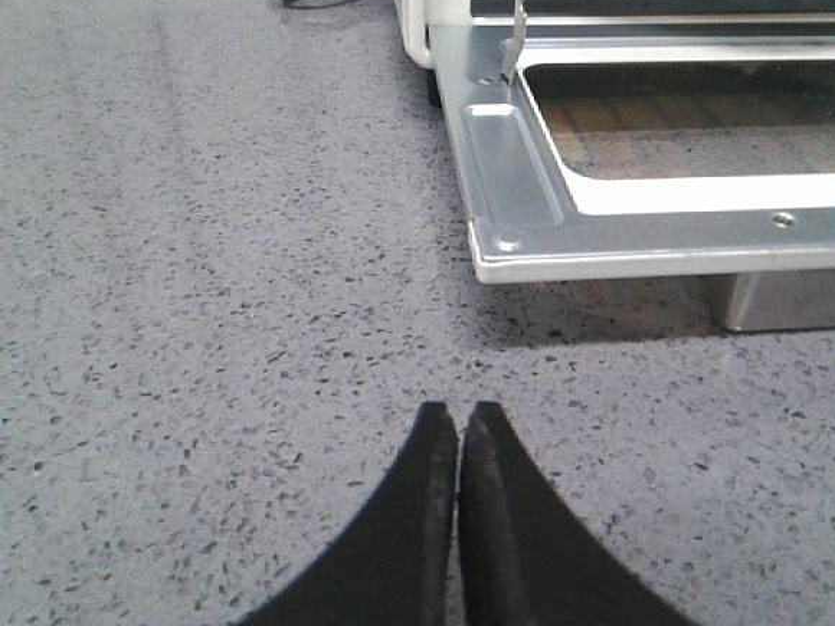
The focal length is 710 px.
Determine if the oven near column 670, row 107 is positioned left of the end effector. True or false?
false
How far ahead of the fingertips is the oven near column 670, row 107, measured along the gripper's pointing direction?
roughly 9 in
